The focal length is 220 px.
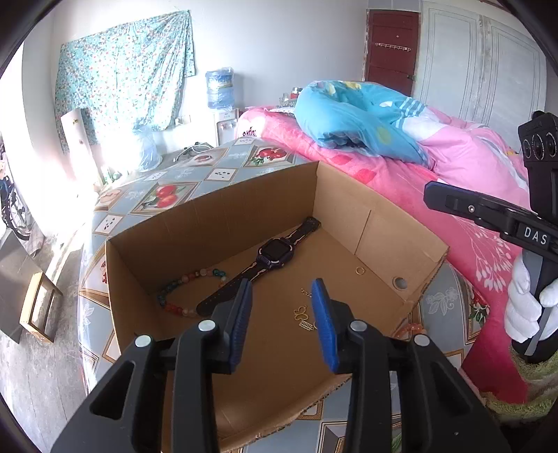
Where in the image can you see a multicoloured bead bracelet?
[188,289]

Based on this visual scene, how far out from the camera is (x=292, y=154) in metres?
0.537

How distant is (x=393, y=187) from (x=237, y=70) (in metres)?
2.017

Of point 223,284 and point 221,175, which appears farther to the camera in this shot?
point 221,175

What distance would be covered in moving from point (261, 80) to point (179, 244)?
7.270ft

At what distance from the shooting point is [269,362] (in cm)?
20.5

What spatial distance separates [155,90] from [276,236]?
6.370 feet

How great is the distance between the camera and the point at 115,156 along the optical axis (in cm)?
146.4

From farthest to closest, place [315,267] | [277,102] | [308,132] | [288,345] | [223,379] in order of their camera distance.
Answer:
[277,102], [308,132], [315,267], [288,345], [223,379]

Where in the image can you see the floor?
(31, 366)

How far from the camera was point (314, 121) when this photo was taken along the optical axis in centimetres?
48.5

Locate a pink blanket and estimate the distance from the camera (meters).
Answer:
[401, 174], 0.458 meters

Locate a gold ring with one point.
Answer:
[360,270]

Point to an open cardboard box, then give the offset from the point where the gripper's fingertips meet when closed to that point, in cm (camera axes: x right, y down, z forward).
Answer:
(223, 223), offset (-7.2, -5.0, 14.0)

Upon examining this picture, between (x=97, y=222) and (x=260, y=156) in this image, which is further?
(x=260, y=156)

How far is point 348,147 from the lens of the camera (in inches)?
22.15

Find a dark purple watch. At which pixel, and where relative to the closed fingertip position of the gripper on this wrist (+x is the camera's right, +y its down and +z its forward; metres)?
[274, 253], offset (-0.007, -0.009, 0.170)

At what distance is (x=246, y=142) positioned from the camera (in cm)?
63.2

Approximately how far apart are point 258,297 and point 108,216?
15.95 inches

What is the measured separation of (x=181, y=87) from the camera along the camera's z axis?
1.456 meters

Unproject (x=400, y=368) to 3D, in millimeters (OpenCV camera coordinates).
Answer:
(46, 51, 60)

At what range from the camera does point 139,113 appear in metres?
1.379

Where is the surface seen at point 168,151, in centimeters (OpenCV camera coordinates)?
(-109.6, -82.5, 179.5)
